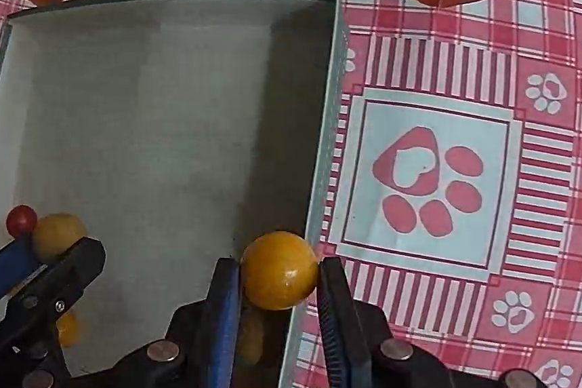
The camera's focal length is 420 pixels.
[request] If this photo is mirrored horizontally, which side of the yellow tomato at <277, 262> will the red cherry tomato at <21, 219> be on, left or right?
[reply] right
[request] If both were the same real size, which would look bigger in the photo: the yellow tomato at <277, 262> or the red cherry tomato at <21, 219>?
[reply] the yellow tomato
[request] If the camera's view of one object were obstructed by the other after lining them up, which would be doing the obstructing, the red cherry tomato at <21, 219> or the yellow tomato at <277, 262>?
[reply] the yellow tomato
